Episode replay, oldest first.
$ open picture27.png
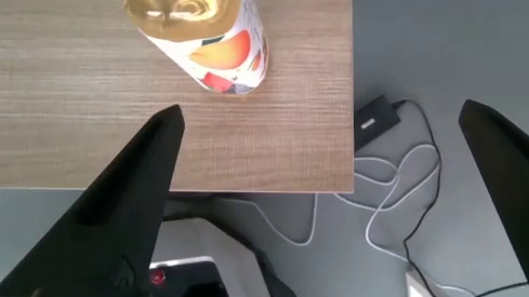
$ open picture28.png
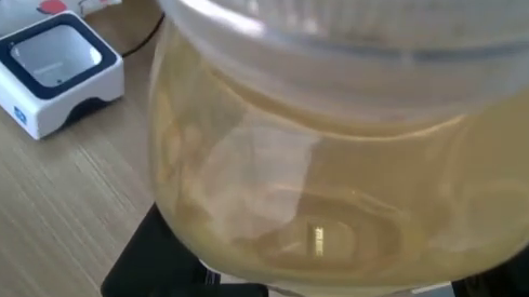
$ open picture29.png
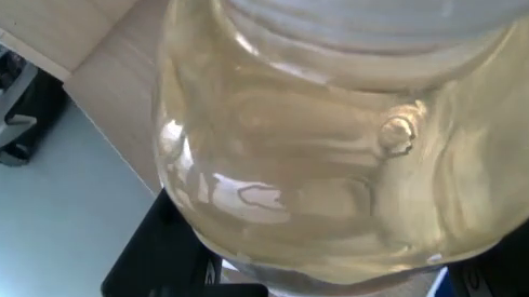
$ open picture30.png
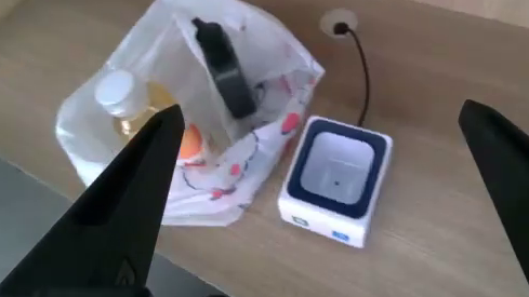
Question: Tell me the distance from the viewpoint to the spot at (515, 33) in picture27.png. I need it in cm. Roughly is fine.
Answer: 102

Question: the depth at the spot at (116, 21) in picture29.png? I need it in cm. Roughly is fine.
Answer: 65

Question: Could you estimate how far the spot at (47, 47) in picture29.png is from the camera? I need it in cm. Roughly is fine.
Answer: 60

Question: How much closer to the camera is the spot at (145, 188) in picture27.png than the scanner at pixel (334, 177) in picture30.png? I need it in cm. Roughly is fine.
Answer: 26

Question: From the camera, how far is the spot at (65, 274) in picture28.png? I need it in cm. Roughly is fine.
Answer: 34

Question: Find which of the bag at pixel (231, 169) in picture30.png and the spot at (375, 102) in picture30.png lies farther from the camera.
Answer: spot at (375, 102) in picture30.png

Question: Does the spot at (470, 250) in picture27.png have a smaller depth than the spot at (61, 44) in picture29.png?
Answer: No.

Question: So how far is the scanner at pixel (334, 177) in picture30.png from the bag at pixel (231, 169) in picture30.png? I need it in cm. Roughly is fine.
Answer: 11

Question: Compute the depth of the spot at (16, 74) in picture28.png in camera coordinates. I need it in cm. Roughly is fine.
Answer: 36

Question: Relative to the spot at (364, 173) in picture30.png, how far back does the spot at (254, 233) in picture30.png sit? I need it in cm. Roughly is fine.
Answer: 6

